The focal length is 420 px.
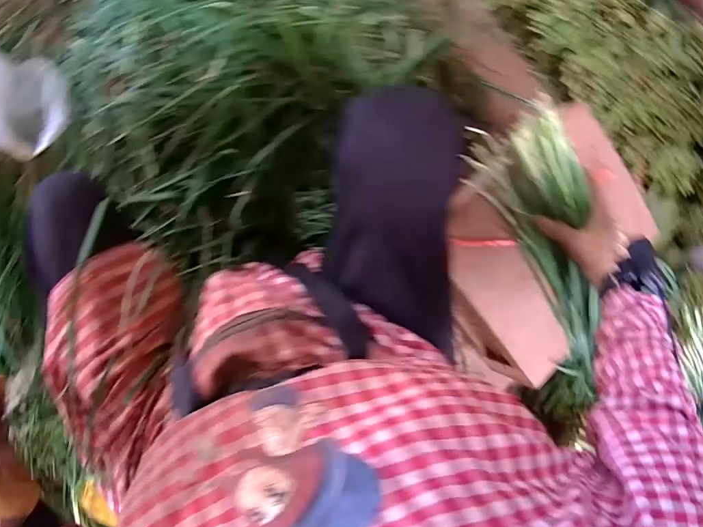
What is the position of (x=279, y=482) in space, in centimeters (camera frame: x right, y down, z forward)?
(-3.7, 10.7, 18.7)

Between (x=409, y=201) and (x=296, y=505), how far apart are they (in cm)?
24.9

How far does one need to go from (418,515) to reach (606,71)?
0.92m

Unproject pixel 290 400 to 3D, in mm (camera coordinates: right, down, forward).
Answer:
(-36, 79, 234)

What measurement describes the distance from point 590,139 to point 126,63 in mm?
671

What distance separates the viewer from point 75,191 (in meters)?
0.33

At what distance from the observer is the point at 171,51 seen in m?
0.43

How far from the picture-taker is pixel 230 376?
299mm

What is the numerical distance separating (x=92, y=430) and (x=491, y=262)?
52.5 centimetres

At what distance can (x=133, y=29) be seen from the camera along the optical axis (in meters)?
0.44

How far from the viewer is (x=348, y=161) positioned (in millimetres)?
359

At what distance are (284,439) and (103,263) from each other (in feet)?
0.83

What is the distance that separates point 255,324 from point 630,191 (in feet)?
2.05

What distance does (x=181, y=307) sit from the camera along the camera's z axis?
1.354ft

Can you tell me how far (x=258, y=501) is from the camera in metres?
0.18

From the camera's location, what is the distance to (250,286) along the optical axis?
1.141 feet

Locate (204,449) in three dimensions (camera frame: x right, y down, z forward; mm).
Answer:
(-85, 103, 213)

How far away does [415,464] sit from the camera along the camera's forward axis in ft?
0.61
